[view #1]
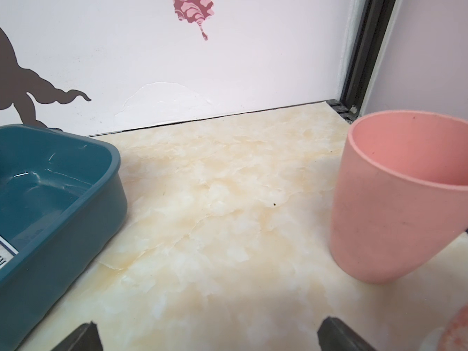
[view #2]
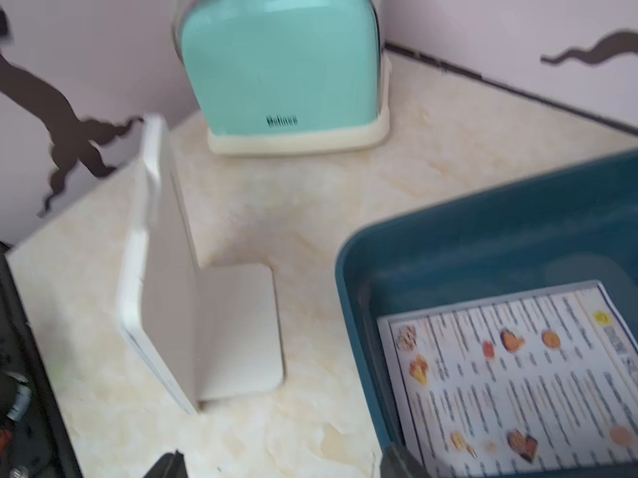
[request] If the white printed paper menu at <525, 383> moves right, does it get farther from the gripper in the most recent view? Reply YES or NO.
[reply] YES
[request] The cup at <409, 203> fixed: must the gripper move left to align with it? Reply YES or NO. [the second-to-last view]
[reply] NO
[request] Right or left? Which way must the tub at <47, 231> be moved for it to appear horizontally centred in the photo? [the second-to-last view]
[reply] Right
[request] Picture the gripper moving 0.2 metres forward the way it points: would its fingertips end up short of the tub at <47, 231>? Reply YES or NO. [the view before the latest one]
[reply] NO
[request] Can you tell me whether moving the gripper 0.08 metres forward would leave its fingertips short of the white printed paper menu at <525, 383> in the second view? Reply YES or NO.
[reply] YES
